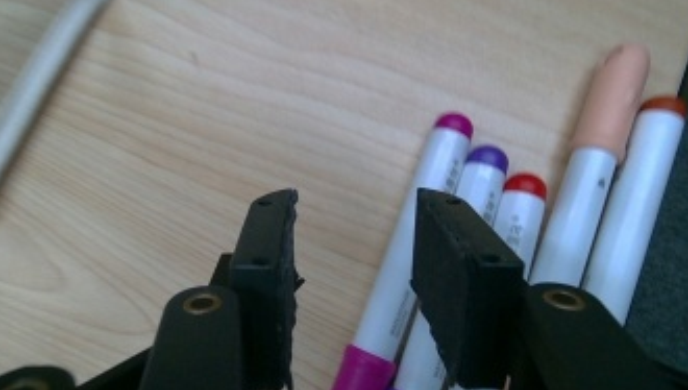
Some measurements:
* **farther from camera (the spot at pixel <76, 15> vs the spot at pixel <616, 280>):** spot at pixel <76, 15>
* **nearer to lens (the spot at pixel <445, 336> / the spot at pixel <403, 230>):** spot at pixel <445, 336>
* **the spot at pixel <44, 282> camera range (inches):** 6.4
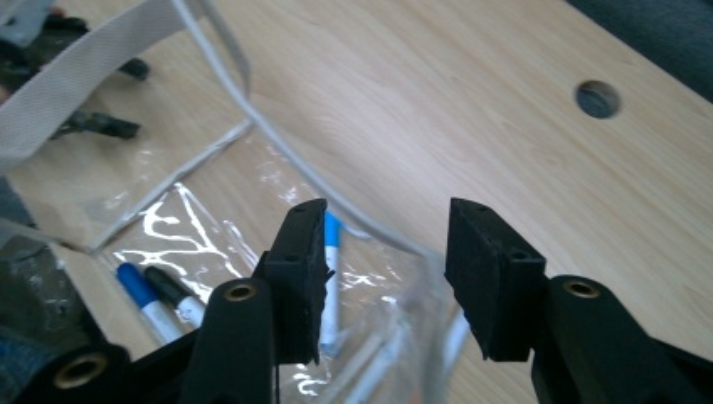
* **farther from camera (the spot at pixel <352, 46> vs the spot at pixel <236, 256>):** spot at pixel <352, 46>
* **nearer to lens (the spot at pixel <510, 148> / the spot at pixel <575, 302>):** spot at pixel <575, 302>
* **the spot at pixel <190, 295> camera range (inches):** 12.3
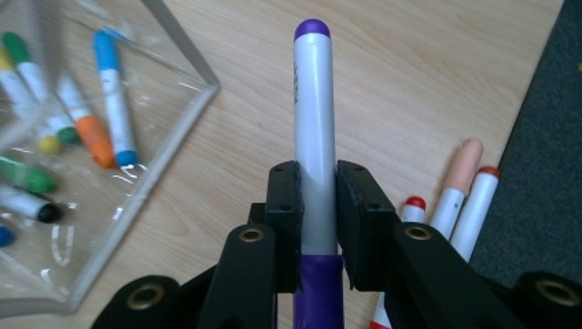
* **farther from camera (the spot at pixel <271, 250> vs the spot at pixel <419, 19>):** spot at pixel <419, 19>
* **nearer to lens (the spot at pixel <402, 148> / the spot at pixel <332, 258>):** spot at pixel <332, 258>
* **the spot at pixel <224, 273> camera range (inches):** 2.3
